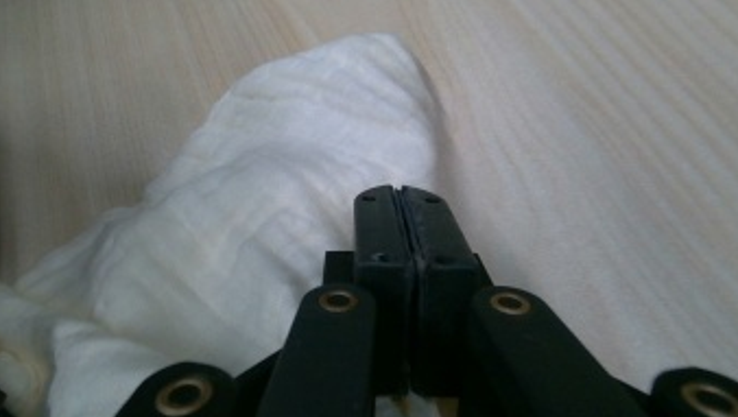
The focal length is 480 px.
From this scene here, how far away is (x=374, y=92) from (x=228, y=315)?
63 millimetres

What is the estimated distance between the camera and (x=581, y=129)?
132mm

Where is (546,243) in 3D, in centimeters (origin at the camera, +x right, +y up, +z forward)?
(4.5, -0.9, 12.2)

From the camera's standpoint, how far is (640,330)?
11.1cm

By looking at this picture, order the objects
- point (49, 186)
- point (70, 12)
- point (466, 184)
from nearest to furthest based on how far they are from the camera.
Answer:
point (466, 184) → point (49, 186) → point (70, 12)

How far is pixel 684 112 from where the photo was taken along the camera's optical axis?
5.10 inches

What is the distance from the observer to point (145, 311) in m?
0.089

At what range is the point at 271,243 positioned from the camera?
3.55 inches

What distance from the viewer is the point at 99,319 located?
0.294 ft

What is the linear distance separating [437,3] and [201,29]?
0.086 metres

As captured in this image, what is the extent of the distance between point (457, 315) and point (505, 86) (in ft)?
0.293

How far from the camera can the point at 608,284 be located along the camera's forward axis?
116mm

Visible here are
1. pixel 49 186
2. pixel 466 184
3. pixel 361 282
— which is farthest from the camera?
pixel 49 186

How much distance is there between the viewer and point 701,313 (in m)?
0.111

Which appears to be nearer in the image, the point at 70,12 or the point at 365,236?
the point at 365,236

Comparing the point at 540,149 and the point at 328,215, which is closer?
the point at 328,215

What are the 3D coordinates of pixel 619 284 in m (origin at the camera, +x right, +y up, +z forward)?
(0.059, -0.018, 0.116)

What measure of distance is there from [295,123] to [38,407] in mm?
78

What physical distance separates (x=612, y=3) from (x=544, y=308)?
12.1 centimetres

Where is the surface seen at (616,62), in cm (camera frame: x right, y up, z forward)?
(7.2, 4.3, 13.8)

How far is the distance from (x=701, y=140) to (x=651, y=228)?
0.029m

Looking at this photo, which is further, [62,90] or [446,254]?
[62,90]

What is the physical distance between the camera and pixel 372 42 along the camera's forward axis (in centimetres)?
13.1
